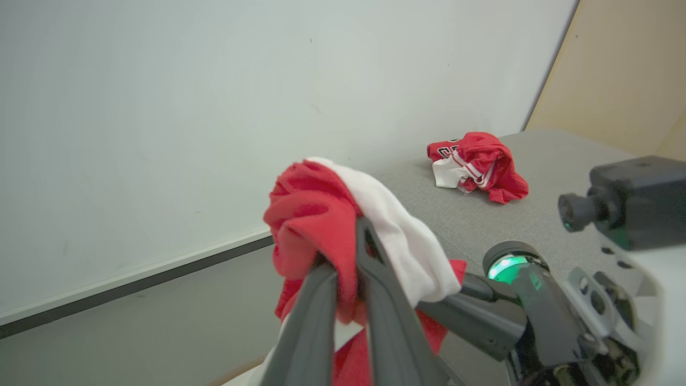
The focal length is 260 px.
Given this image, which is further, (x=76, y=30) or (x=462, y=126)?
(x=462, y=126)

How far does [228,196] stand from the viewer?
70.3 centimetres

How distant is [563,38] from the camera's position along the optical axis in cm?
122.7

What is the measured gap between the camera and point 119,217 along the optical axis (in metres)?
0.574

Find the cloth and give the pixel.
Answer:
(310, 214)

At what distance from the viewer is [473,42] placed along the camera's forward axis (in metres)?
0.933

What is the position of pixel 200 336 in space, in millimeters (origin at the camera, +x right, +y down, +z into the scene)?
(-351, 322, 623)

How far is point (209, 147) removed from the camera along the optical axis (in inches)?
24.18

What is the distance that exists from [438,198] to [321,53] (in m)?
0.462

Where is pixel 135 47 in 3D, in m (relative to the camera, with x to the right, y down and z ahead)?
(-0.381, -0.288, 0.456)

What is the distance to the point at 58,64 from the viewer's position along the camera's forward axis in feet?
1.332

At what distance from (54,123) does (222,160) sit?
0.303m

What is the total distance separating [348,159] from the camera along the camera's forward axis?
880 millimetres

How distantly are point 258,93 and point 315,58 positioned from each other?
0.172 meters

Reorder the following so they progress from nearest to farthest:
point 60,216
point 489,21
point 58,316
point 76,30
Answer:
point 76,30 → point 60,216 → point 58,316 → point 489,21

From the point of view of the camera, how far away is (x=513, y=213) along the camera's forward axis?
1.705ft

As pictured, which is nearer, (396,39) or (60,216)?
(60,216)

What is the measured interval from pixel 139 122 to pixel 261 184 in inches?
12.19
